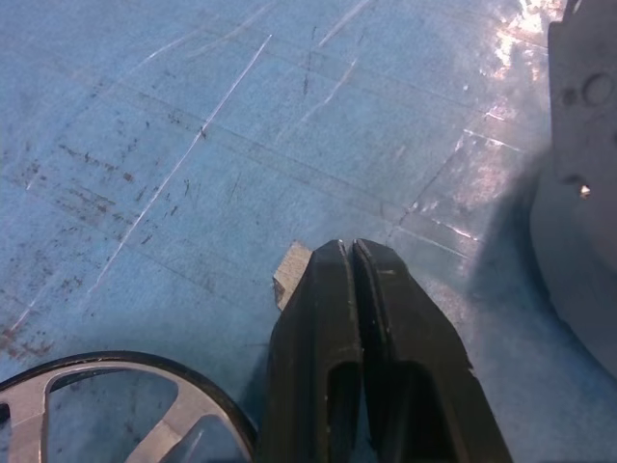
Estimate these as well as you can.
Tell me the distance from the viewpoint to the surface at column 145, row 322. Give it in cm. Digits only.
10.4
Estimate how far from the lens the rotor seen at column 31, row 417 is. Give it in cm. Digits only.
9.3
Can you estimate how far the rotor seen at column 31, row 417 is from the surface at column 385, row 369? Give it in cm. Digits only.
9.0
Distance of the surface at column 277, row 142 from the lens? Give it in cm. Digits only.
12.1
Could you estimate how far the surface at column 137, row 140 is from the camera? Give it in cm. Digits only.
12.4
